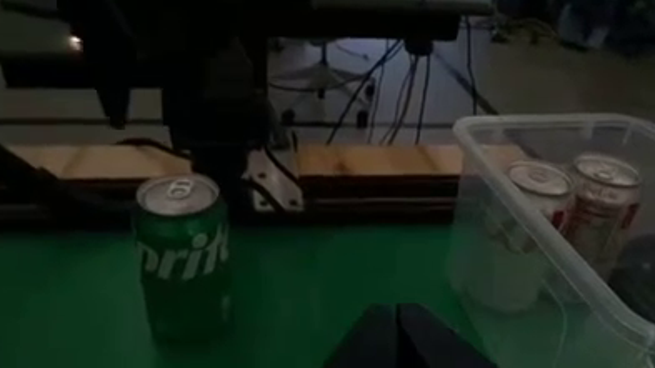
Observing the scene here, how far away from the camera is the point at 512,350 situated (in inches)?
15.59

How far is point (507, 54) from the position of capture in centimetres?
380.6

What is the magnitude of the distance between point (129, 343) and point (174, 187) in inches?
5.23

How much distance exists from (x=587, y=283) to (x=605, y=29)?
4.570 m

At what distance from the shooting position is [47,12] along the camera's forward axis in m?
0.899

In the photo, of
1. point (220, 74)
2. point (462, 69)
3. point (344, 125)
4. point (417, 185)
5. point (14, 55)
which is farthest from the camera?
point (462, 69)

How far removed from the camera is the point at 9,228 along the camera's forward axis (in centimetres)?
51.7

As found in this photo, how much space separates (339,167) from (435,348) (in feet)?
1.859

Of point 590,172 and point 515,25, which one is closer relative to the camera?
point 590,172

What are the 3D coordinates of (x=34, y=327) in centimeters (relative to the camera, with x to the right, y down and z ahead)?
(-23.0, 11.2, 41.5)

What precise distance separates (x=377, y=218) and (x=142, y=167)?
27.3cm

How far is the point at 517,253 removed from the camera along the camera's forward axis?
0.373 metres

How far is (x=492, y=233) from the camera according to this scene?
15.99 inches

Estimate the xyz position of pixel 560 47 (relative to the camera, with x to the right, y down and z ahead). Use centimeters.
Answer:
(167.7, -97.4, 399.5)

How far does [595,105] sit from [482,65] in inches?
30.17

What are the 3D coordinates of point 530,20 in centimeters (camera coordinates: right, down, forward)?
(161.7, -128.9, 444.0)

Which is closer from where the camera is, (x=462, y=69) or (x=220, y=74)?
(x=220, y=74)

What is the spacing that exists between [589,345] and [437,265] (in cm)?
22.4

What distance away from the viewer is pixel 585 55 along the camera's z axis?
387.6 cm

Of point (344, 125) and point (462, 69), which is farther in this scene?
point (462, 69)

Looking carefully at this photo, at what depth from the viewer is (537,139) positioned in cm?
46.0

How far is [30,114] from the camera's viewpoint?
266.6 centimetres

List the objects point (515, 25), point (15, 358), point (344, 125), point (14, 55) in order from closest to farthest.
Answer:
1. point (15, 358)
2. point (14, 55)
3. point (344, 125)
4. point (515, 25)
